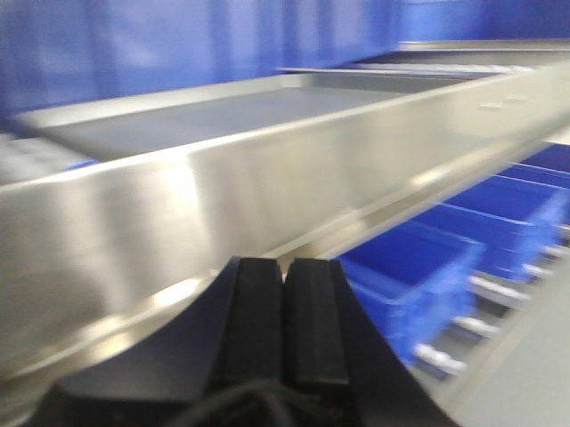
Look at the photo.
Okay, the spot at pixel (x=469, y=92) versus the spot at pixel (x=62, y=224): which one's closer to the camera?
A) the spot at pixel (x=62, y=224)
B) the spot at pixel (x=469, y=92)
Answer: A)
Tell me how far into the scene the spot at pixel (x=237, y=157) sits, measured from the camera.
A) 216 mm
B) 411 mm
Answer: A)
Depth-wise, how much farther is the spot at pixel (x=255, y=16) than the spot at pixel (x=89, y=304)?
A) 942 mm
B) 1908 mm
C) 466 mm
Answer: C)
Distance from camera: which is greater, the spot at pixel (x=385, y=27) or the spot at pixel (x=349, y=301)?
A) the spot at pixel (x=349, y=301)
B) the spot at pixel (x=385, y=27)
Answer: B)
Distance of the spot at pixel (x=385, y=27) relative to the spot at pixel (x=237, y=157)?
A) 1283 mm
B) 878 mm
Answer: B)
